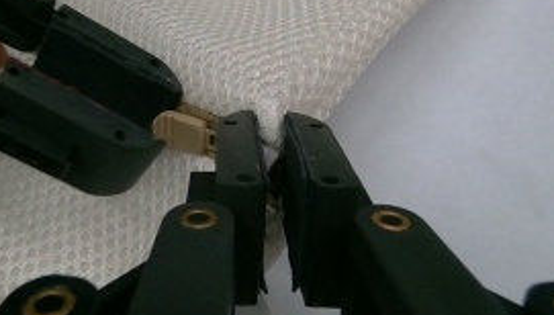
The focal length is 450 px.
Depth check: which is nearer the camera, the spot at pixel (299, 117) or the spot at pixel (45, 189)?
That's the spot at pixel (299, 117).
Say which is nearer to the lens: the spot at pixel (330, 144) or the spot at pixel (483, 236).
The closer one is the spot at pixel (330, 144).
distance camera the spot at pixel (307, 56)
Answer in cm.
It's about 12.0 centimetres away.
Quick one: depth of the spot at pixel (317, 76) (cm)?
Approximately 11.8 centimetres.
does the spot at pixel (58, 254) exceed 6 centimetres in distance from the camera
Yes
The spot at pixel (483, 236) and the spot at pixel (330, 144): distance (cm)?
It comes to 7.5 centimetres.
